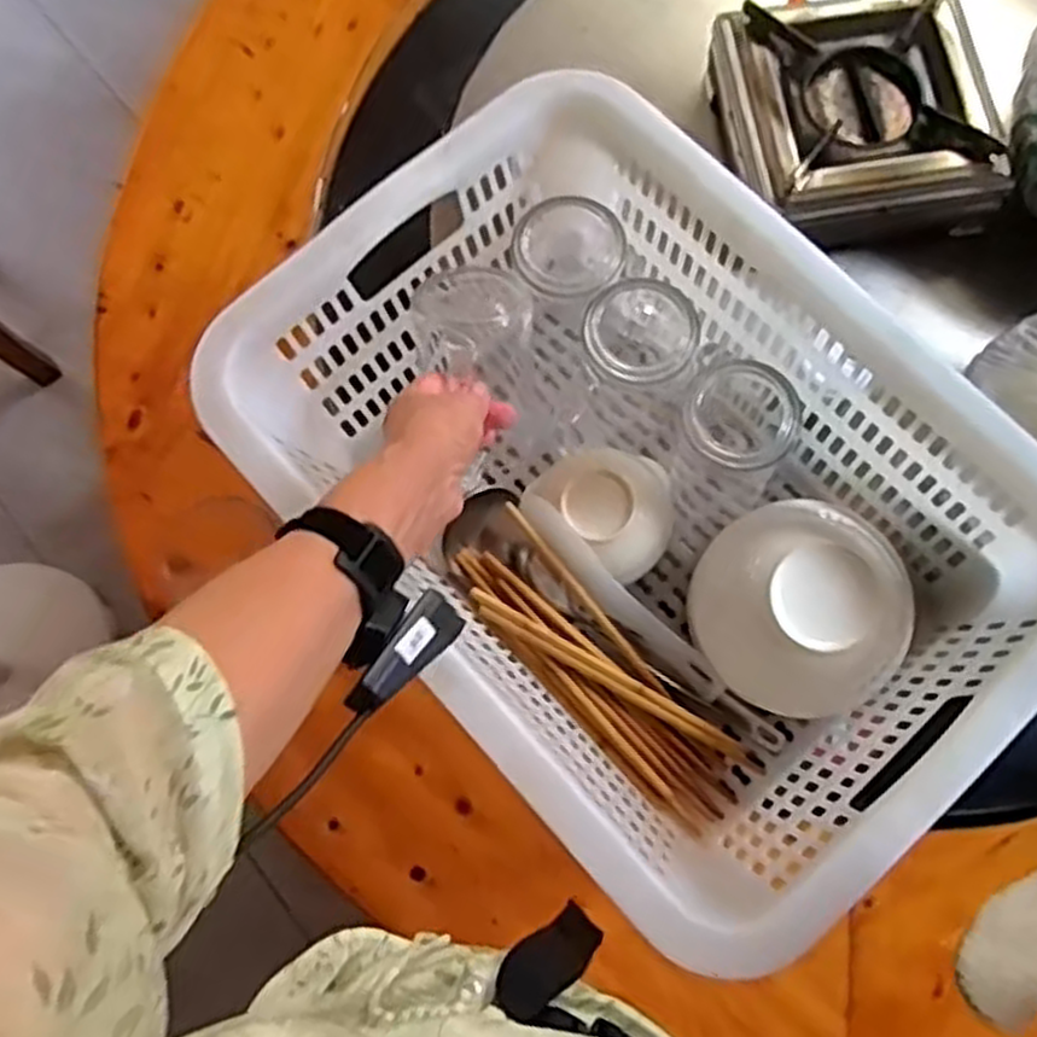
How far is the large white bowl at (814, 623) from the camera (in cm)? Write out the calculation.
Edge pixels: (687, 608), (915, 608)
Actual size ≈ 16.0 cm
Size in the image = 915 - 687 = 228 px
Focal length ≈ 910 px
Distance = focal length * actual size / size in the image = 910 * 16.0 / 228 = 63.9 cm
